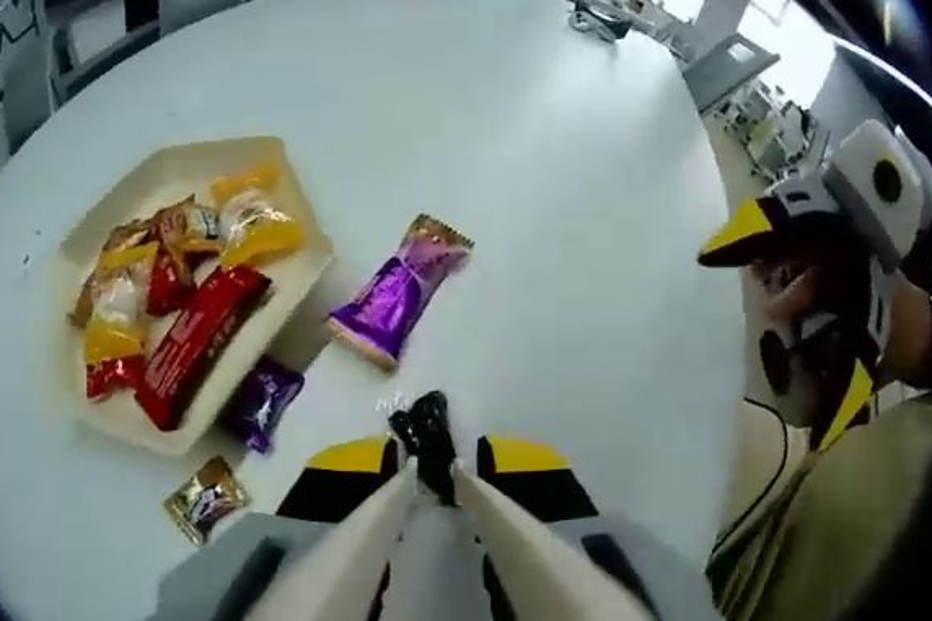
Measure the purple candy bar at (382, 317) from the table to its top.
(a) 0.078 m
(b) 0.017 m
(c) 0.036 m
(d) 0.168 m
b

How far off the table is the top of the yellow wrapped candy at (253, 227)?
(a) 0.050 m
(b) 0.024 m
b

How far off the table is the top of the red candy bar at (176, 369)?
0.020 m.

